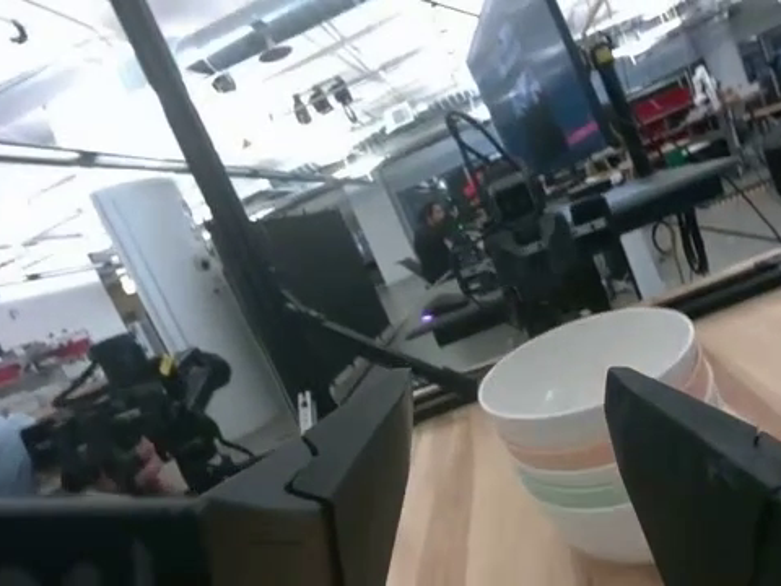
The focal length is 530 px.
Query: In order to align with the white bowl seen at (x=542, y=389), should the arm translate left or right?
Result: right
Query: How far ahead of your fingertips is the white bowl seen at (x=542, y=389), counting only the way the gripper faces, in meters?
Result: 0.260 m
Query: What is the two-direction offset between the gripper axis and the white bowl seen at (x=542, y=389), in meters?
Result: right by 0.054 m and down by 0.154 m
